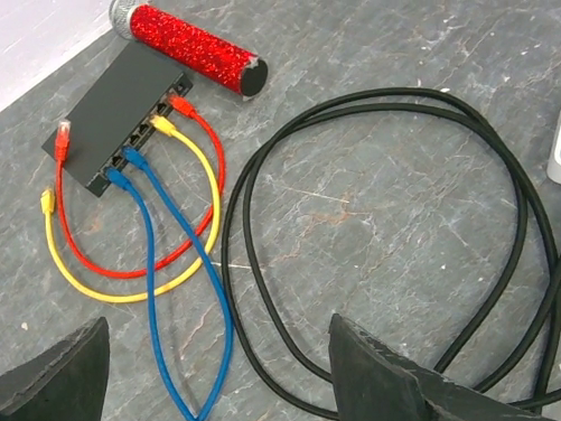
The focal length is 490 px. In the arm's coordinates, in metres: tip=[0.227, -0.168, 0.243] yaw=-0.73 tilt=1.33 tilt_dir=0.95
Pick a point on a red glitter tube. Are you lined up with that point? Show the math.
Red glitter tube: pixel (234, 66)
Going straight down, the gripper lands at: (352, 419)
Gap right in the picture ≈ -0.066 m
Gap up in the picture ≈ 0.317 m
Picture right, in the arm's axes = (cos(yaw), sin(yaw)) = (cos(-0.73), sin(-0.73)) = (0.745, -0.667)
Picture up, in the arm's axes = (-sin(yaw), cos(yaw)) = (0.667, 0.745)
Move = gap right × picture right + gap up × picture up = -0.066 × (0.745, -0.667) + 0.317 × (0.667, 0.745) = (0.162, 0.280) m
Goal = tip + move = (0.227, -0.168) + (0.162, 0.280) = (0.389, 0.112) m
Length of the move = √(0.162² + 0.280²) = 0.323 m
Lined up (within 0.02 m)? 0.323 ≥ 0.02, so no
